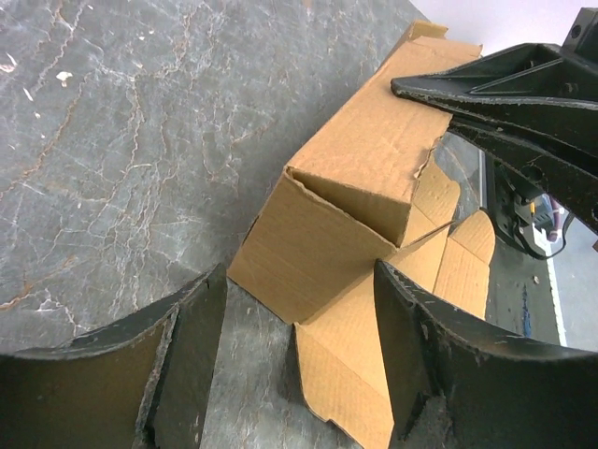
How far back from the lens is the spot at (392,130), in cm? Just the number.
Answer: 15.8
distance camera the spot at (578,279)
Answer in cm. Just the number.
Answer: 45.9
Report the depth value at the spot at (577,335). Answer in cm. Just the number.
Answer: 39.4
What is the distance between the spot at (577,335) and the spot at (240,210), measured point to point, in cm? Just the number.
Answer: 39.7
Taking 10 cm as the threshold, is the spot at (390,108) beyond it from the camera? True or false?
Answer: True
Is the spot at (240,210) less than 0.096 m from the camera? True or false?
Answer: False
